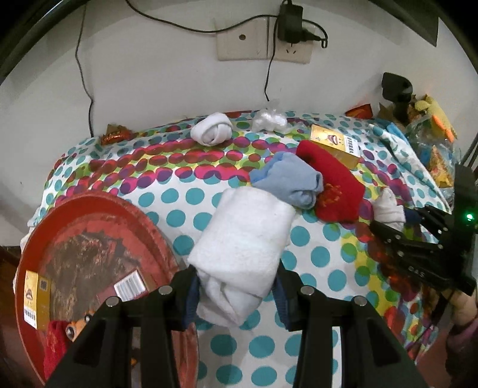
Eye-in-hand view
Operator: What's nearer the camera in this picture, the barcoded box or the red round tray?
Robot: barcoded box
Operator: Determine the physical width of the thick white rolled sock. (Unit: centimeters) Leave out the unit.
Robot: 4.6
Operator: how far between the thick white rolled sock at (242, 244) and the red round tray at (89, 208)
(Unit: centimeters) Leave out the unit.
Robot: 23.4
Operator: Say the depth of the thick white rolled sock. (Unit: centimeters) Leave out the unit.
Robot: 9.1
